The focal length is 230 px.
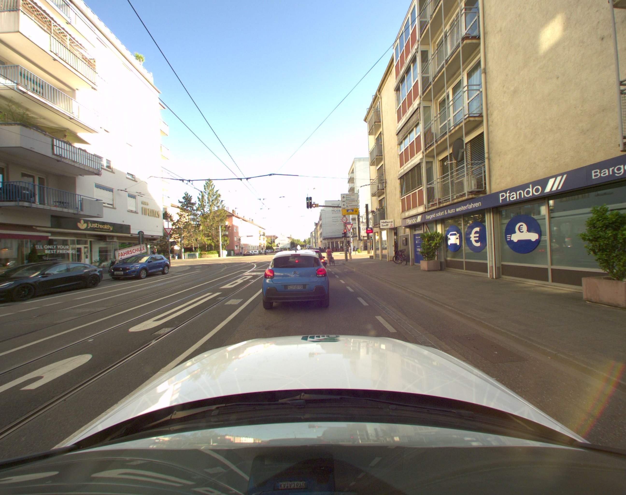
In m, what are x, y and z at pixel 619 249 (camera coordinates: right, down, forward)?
(5.88, 0.06, 4.56)

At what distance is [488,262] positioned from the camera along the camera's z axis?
8391 mm

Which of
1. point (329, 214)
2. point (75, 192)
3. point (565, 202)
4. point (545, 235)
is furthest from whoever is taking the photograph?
point (329, 214)

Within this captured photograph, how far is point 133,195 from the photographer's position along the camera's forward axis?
66.8ft

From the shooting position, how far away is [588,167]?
5.01 meters

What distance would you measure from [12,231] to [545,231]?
21803 mm

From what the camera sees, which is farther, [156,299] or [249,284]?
[249,284]

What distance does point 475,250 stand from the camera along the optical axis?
9239 mm

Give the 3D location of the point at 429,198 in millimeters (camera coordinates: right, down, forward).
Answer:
(5440, -2284, 11414)

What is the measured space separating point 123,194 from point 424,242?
22877 millimetres

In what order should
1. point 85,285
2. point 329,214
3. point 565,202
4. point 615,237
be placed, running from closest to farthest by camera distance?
point 615,237
point 565,202
point 85,285
point 329,214

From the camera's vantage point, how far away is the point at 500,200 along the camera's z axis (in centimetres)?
729

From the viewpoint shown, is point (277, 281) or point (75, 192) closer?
point (277, 281)

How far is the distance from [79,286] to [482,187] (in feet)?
59.7

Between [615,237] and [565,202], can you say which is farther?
[565,202]

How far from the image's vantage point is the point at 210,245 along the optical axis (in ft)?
208

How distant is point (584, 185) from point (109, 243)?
2750cm

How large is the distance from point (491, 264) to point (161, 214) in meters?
27.5

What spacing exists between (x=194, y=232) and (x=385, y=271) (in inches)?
2192

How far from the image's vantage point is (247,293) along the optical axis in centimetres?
819

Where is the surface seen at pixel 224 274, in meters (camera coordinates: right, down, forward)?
(-5.81, 1.76, 14.64)

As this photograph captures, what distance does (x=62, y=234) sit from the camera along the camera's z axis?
591 inches

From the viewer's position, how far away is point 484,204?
795 centimetres
